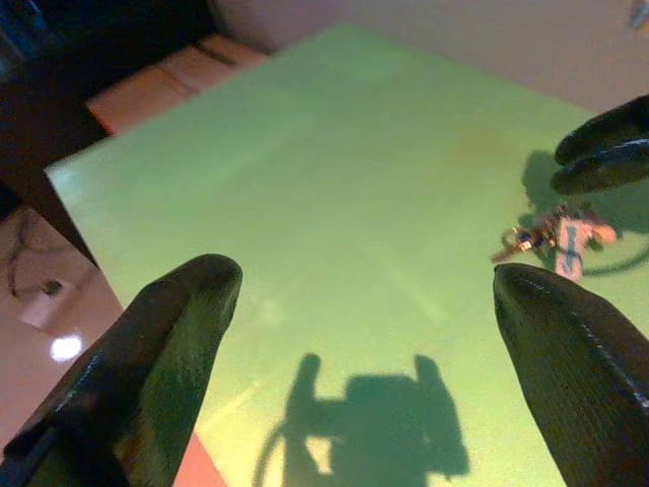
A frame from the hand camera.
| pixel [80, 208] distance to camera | 0.42 m. |
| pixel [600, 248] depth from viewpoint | 0.31 m. |
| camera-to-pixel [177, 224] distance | 0.39 m. |
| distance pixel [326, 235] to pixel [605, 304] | 0.28 m. |
